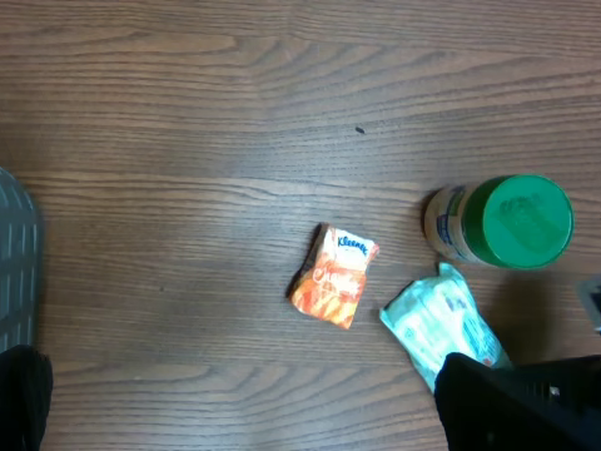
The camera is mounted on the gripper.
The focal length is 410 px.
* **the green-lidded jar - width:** 62 mm
